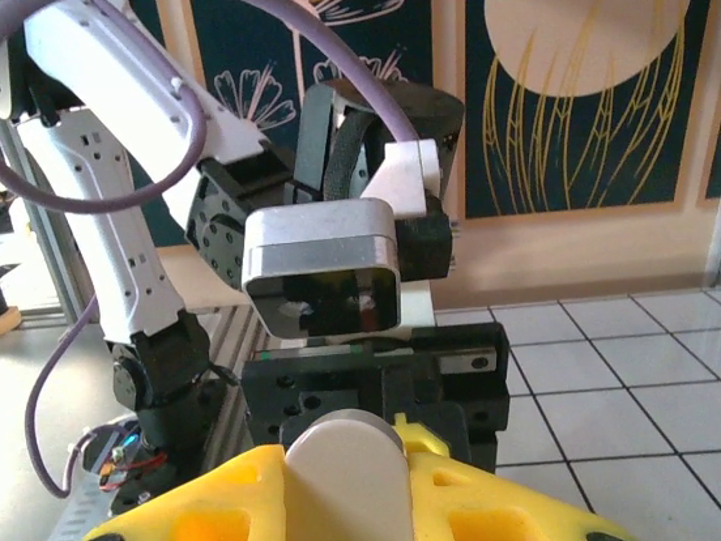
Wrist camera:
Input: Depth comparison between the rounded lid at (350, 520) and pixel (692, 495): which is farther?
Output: Pixel (692, 495), I'd say.
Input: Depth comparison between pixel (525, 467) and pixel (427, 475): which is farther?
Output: Pixel (525, 467), I'd say.
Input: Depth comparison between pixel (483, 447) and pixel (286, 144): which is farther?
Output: Pixel (286, 144), I'd say.
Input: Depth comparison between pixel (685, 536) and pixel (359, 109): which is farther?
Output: Pixel (685, 536), I'd say.
